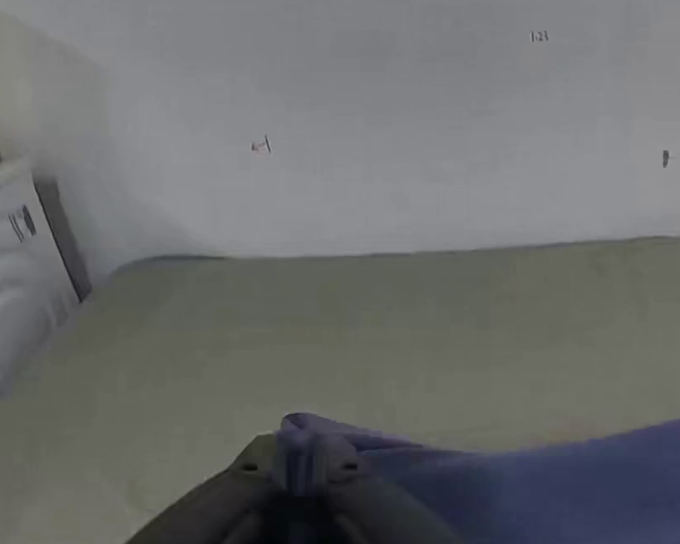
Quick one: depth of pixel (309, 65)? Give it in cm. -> Roughly 94.9 cm
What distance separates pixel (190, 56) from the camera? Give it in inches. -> Roughly 37.7 in
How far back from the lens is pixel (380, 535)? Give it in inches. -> Roughly 3.0 in
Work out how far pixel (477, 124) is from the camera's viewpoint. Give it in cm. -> Roughly 97.6 cm
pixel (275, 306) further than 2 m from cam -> No
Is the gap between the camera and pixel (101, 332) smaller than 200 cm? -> Yes
